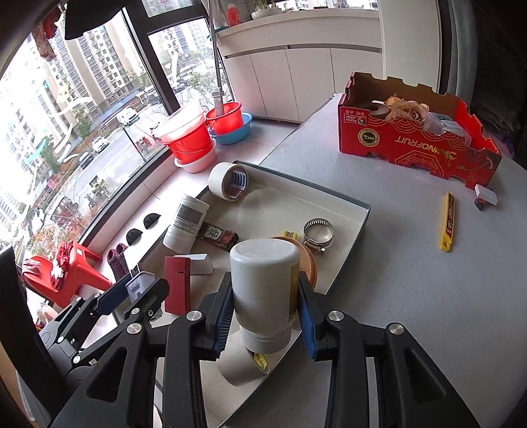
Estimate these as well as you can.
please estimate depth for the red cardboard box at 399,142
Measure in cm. 23.5 cm
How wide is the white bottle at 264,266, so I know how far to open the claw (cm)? 3.2 cm
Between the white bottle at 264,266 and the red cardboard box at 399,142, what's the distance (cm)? 28.5 cm
